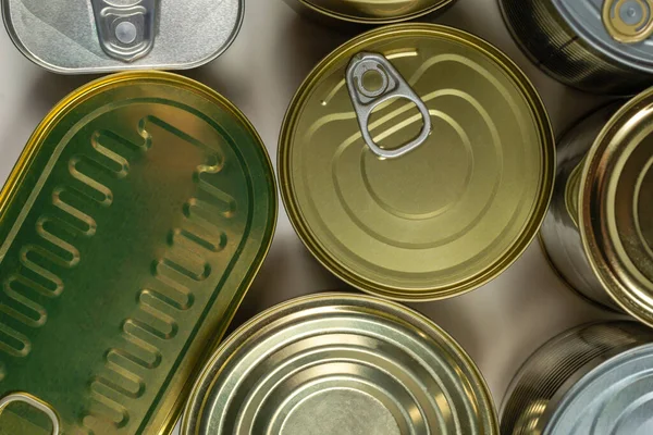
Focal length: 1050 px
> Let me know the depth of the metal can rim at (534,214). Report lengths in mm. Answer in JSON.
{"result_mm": 324}
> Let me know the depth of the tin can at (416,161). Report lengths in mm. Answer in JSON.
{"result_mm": 324}
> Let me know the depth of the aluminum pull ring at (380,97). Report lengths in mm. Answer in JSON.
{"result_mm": 310}
